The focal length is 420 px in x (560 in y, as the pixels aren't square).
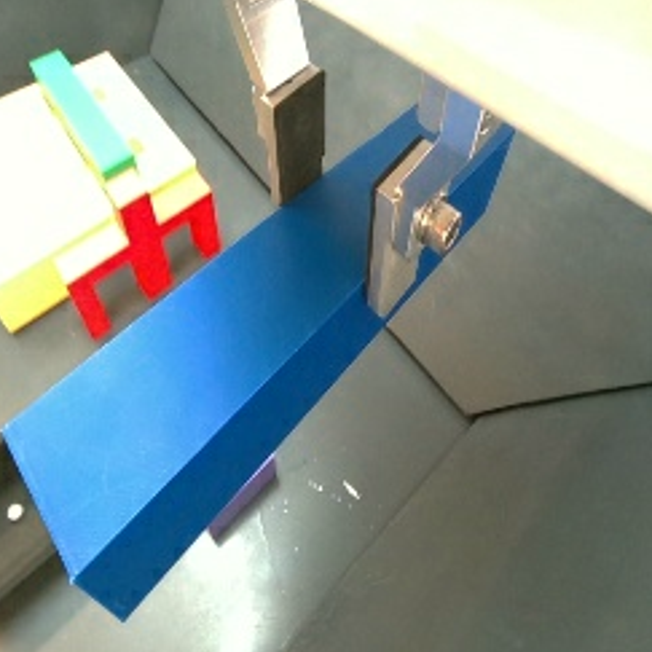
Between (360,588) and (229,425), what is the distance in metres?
0.247

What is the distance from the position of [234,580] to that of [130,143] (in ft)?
1.263

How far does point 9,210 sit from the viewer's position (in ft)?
1.400

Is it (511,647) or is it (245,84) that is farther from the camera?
(245,84)

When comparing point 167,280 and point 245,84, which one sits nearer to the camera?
point 167,280

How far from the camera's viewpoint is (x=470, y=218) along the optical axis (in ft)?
0.628

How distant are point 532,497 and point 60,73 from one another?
1.959ft

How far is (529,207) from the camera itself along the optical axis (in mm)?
364

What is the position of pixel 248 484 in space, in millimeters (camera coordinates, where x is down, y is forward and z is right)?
(97, 339, -64)

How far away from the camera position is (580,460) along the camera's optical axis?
30.4 cm

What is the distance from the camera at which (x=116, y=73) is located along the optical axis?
1.798 ft

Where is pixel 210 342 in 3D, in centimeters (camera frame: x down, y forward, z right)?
(0.3, 11.8, -3.3)

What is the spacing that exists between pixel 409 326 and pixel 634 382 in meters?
0.190

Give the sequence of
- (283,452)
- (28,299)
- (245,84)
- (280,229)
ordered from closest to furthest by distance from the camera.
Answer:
(280,229) < (283,452) < (28,299) < (245,84)

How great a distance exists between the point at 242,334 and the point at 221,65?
543mm

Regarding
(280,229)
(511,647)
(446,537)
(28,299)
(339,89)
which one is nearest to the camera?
(280,229)

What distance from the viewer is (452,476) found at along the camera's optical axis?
35.7 cm

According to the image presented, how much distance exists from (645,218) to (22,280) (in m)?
0.540

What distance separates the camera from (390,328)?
44.3cm

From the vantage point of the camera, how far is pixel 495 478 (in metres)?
0.332

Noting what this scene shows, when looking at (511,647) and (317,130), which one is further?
(511,647)

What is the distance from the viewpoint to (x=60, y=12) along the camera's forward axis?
57.2 cm

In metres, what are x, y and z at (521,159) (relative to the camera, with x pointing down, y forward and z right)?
(-0.109, 0.366, 0.170)
